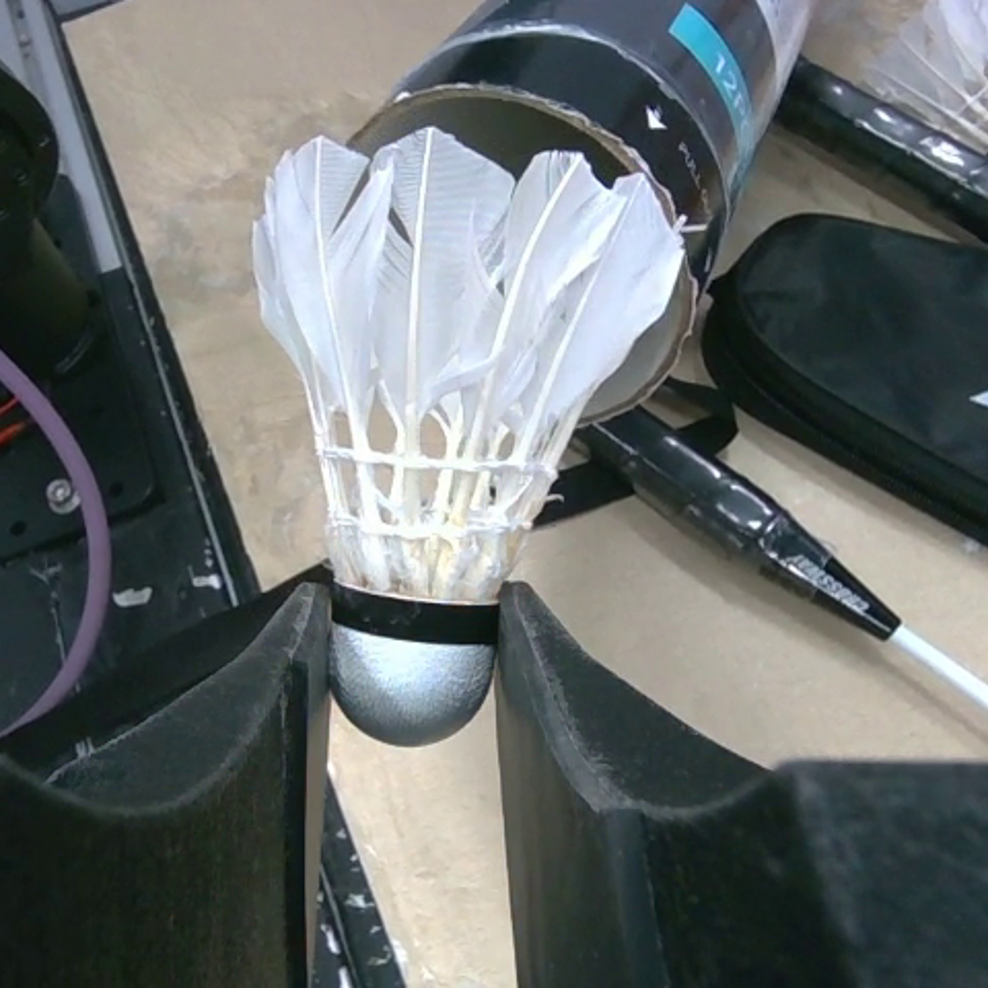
(1) How much left-right adjustment before the fingers are lined up with the shuttlecock near <464, 287>? (Unit: cm) Positive means right.
Solution: 0.7
(2) Along the approach direction, how far is the shuttlecock near <464, 287> past the fingertips? (Unit: cm)
Solution: 1.3
